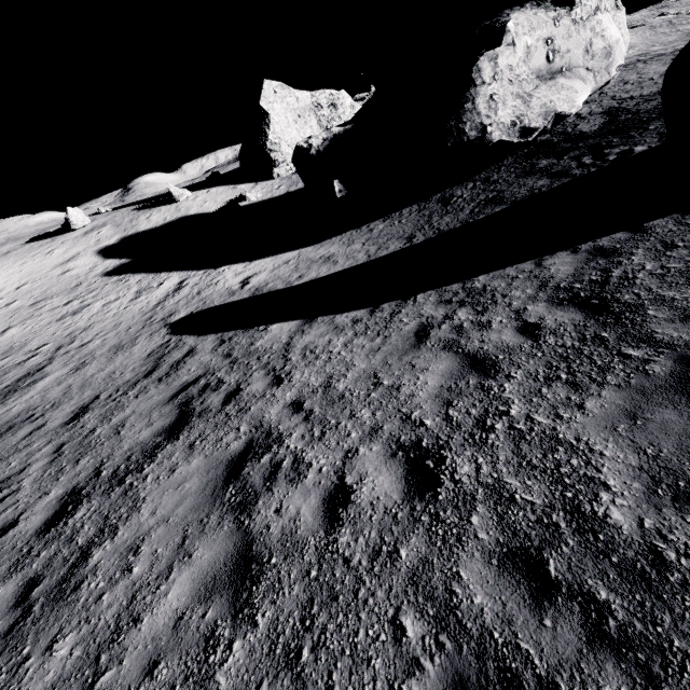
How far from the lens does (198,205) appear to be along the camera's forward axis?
3145cm

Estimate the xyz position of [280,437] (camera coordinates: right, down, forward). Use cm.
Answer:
(-101, 145, 544)

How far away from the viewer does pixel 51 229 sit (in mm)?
35312

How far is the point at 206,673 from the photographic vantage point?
9.43 feet

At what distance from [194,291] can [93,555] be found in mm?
14350

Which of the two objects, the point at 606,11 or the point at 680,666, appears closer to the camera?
the point at 680,666

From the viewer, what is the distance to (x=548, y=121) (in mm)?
15602

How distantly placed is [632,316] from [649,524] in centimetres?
344

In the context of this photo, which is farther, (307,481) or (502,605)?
(307,481)

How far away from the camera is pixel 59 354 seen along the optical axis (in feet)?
45.4

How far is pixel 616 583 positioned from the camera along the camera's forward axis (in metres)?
2.42

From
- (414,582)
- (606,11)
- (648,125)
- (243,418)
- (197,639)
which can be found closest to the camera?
(414,582)

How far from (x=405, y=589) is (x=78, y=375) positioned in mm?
12723

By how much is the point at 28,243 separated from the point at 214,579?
4140 centimetres

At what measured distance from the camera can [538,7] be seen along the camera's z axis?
1617 centimetres

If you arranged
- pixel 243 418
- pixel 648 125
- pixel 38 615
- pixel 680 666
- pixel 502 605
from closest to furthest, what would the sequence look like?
pixel 680 666 → pixel 502 605 → pixel 38 615 → pixel 243 418 → pixel 648 125

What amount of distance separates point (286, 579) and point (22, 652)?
2.96 meters

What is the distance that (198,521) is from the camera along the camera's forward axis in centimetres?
442

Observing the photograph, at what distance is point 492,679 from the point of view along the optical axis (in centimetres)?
222

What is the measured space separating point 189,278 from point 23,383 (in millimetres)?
9327

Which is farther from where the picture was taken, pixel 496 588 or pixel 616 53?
pixel 616 53

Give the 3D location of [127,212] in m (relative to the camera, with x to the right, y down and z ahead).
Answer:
(-20.76, -12.62, 32.97)

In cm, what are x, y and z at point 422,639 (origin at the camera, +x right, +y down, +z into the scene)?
(57, 217, 254)
